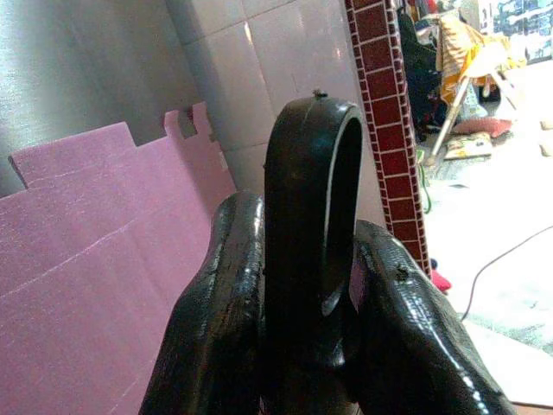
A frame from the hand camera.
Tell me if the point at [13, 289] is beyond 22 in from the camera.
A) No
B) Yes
A

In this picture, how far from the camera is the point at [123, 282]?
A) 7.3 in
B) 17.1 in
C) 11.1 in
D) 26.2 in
B

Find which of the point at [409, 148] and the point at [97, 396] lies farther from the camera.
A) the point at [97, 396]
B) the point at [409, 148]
B

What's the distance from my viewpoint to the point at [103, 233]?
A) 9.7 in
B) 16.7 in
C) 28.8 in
B

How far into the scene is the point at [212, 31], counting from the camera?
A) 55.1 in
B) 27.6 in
B

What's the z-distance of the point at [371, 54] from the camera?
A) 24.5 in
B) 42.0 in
A

